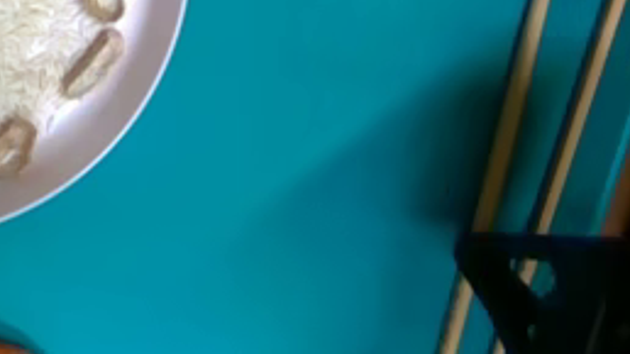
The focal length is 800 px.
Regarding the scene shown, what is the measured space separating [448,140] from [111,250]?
0.15 metres

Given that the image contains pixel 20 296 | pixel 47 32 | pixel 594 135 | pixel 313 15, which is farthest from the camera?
pixel 594 135

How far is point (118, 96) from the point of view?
266mm

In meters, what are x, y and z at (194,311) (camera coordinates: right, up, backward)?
(-0.050, -0.055, -0.323)

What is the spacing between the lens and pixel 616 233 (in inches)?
16.63

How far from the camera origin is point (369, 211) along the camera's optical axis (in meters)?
0.35

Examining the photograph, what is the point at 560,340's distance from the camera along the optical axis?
280 millimetres

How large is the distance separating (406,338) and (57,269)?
168 millimetres

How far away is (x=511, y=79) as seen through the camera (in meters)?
0.36

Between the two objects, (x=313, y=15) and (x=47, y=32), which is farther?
(x=313, y=15)

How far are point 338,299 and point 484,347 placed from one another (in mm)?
88

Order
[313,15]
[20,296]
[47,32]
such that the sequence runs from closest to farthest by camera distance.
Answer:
[47,32], [20,296], [313,15]

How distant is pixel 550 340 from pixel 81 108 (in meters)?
0.17

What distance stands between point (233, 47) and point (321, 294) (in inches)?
4.58

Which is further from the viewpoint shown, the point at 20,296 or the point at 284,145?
the point at 284,145

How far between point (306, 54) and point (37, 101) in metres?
0.11

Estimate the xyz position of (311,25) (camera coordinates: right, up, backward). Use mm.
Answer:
(-3, 59, -313)

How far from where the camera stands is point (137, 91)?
26.5 centimetres

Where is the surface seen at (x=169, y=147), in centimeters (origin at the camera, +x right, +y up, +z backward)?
(-5.5, 1.1, -29.8)

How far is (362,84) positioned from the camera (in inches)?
13.05

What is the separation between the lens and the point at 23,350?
291mm

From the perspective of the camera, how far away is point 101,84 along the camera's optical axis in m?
0.27
